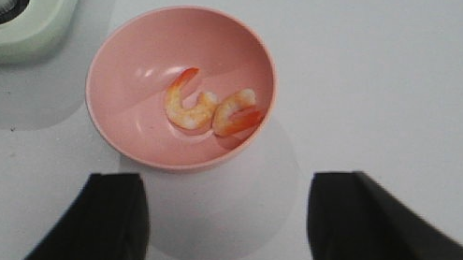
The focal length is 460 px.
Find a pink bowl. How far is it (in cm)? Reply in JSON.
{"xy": [165, 41], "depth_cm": 37.3}
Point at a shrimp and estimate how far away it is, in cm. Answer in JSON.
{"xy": [226, 125], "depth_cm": 35.5}
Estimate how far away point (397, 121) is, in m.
0.379
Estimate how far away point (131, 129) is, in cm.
35.3
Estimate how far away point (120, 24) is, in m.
0.430
